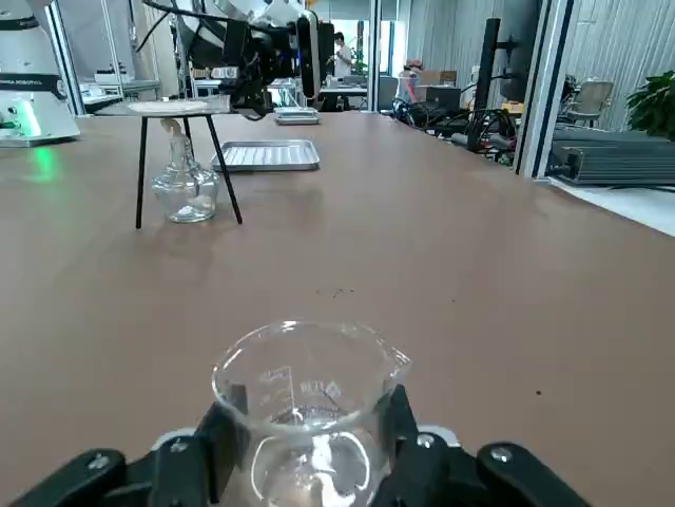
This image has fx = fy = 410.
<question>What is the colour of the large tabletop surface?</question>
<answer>Brown</answer>
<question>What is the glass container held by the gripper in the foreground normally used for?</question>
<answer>Holding, mixing or pouring liquids</answer>
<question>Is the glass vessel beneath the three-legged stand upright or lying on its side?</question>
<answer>The glass vessel beneath the stand is upright.</answer>
<question>Which is further off, the alcohol lamp at (187, 190) or the spot at (243, 396)? Reply in plain English.</question>
<answer>Depth comparison of the alcohol lamp at (187, 190) and the spot at (243, 396): the farther is the alcohol lamp at (187, 190).</answer>
